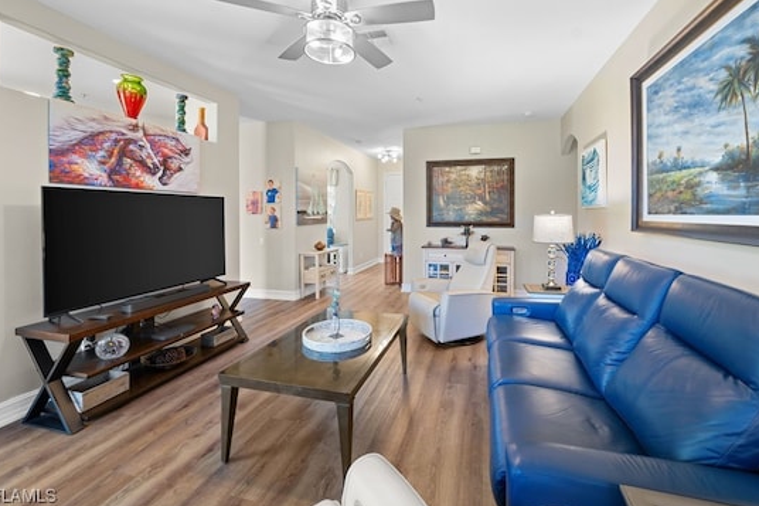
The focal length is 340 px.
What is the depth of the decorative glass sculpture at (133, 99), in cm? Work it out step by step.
Edge pixels: (131, 73), (131, 119)
Real size ≈ 37.0 cm
Apparent size = 119 - 73 = 46 px
Depth = focal length · real size / apparent size = 340 · 37.0 / 46 = 273.5 cm
